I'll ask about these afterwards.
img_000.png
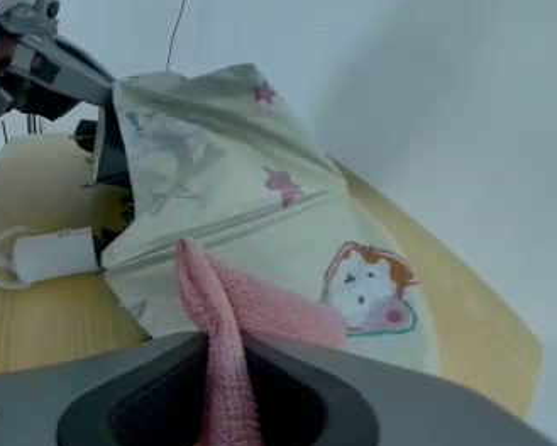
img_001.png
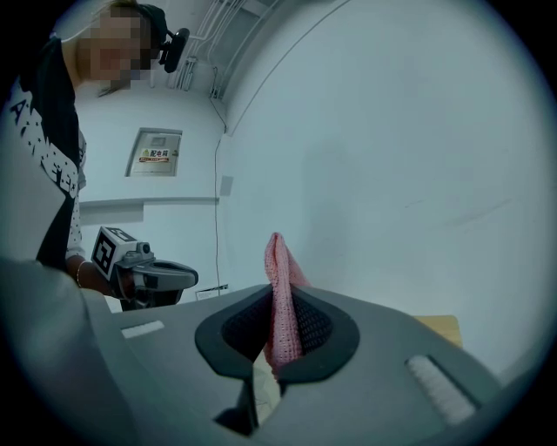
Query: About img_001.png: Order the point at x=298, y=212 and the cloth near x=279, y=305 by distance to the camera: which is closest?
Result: The cloth near x=279, y=305.
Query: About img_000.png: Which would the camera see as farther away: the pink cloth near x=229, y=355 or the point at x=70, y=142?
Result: The point at x=70, y=142.
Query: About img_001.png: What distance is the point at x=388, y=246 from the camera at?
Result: 288mm.
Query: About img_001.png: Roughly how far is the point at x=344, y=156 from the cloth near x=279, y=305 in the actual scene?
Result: 443mm.
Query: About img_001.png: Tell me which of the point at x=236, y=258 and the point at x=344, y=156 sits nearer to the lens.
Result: The point at x=344, y=156.
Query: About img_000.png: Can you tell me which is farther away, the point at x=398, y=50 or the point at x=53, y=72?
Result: The point at x=398, y=50.
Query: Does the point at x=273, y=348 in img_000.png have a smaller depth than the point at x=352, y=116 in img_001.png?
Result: Yes.
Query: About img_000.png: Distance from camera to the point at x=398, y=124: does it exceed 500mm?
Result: No.
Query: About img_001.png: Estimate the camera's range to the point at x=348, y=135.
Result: 351mm.
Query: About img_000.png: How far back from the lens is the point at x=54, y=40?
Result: 148mm.
